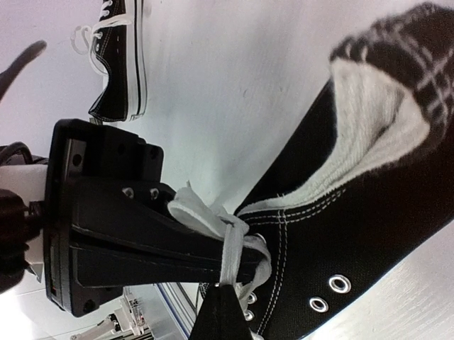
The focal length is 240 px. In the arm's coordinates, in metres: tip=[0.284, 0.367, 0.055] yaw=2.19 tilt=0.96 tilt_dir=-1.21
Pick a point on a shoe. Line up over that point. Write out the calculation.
Shoe: at (112, 40)
Spot straight below the gripper: (309, 246)
Offset right in the picture ≈ -0.252 m
Offset up in the picture ≈ 0.169 m
Picture right, in the arm's axes = (cos(yaw), sin(yaw)) = (cos(2.19), sin(2.19)) = (-0.580, 0.814)
Picture up, in the arm's axes = (-sin(yaw), cos(yaw)) = (-0.814, -0.580)
Move = offset right × picture right + offset up × picture up = -0.252 × (-0.580, 0.814) + 0.169 × (-0.814, -0.580) = (0.009, -0.303) m
Goal = tip + move = (0.284, 0.367) + (0.009, -0.303) = (0.293, 0.064) m
Length of the move = √(0.009² + (-0.303)²) = 0.303 m
Lined up already (within 0.02 m)? 0.303 ≥ 0.02, so no
